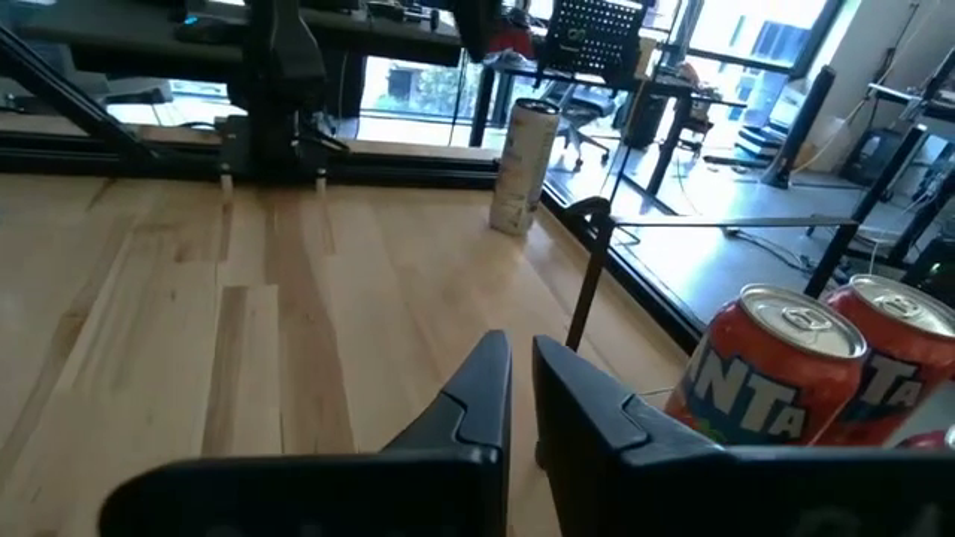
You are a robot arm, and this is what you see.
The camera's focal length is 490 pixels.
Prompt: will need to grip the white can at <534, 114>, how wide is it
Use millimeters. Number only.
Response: 55

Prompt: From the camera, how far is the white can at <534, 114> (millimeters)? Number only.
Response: 537

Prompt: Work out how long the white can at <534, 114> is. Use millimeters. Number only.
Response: 161

